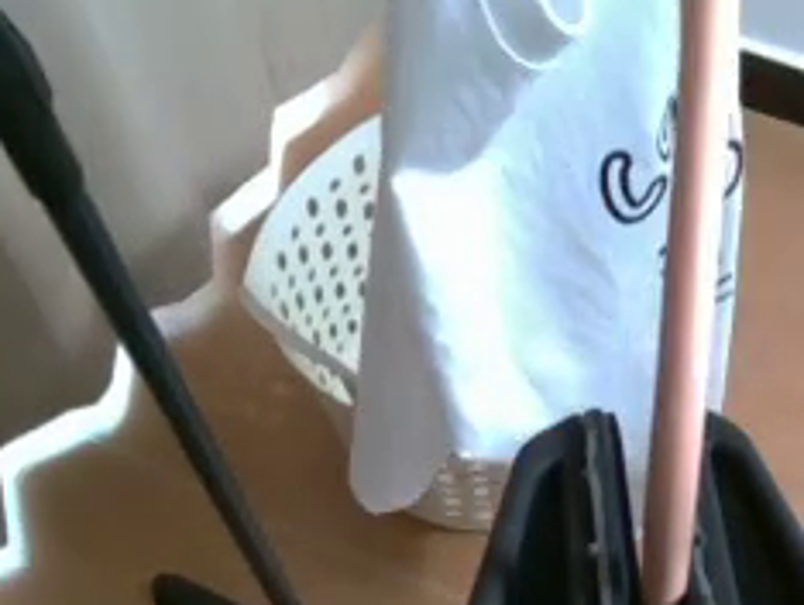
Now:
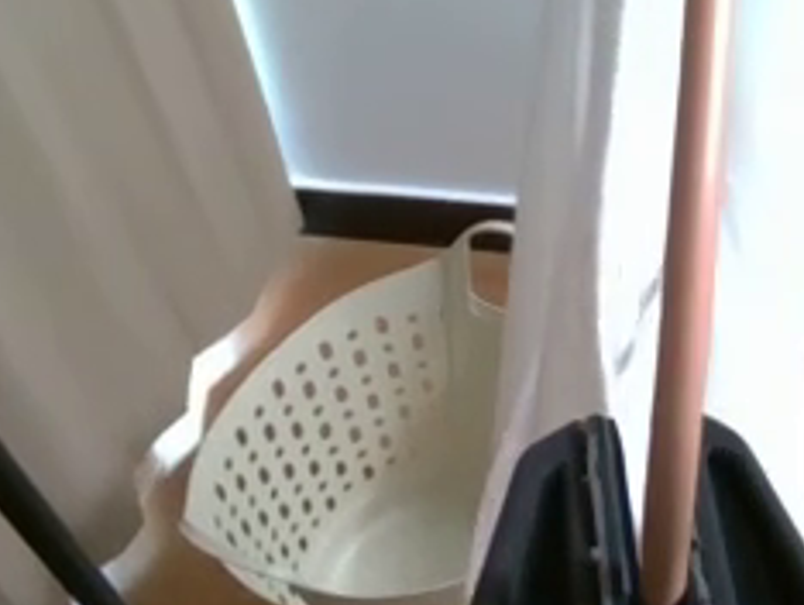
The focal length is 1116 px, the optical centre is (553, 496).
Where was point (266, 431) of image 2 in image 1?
[338, 206]
